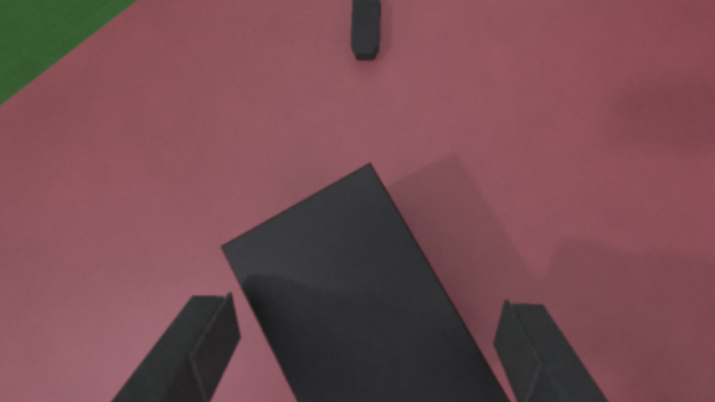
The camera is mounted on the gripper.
Along the gripper's pointing direction, would the USB stick at (x=365, y=21) lie beyond a 5 cm advance? Answer: yes
What's the move from fingertips to the box at (x=365, y=336), per gripper axis? Use centimeters. Answer: left by 0.1 cm, down by 0.8 cm, forward by 0.0 cm
wrist cam: the USB stick at (x=365, y=21) above or below the jaws' center line, how far
Use centimeters. Answer: up by 9.0 cm
